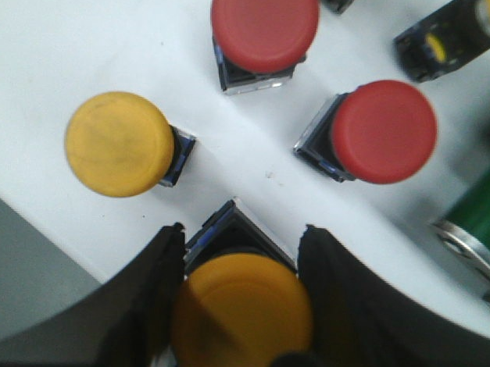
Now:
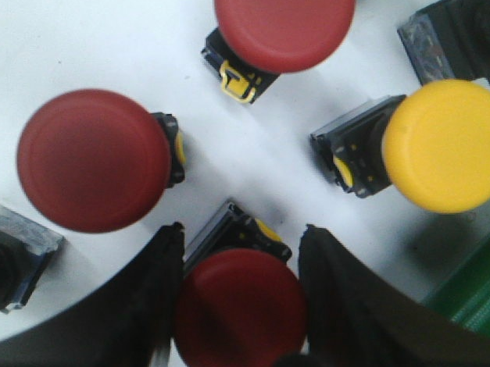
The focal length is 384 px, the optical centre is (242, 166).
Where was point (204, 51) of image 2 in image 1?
out of view
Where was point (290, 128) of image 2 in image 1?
[372, 36]
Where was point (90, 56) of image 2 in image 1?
out of view
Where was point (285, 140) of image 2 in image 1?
[369, 46]
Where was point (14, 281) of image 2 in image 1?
[176, 152]
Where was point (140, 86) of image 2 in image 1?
hidden
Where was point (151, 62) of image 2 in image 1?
out of view
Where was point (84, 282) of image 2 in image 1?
[211, 174]
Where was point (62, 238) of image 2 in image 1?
[193, 138]
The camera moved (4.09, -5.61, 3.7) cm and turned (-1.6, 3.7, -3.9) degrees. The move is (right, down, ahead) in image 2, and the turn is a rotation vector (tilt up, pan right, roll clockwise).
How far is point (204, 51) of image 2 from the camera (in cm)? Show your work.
Match in image 1: out of view, so can't triangulate
Depth by eye ≈ 15.8 cm
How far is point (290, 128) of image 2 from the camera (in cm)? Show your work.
Match in image 1: (372, 36)
Lens distortion: small
Without the rotation = (372, 36) rotated by (1.6, -3.7, 3.9) degrees = (355, 35)
Shift in y = 35 − 128 = -93 px
Pixels from centre = 35 − 166 = -131 px
Depth = (focal length × move down − pixels from centre × move ahead) / shift = (384 × (-5.61) − (-131) × 3.7) / (-93) = (-2154.24 − (-484.7)) / (-93) = -1669.54 / (-93) = 18.0 cm
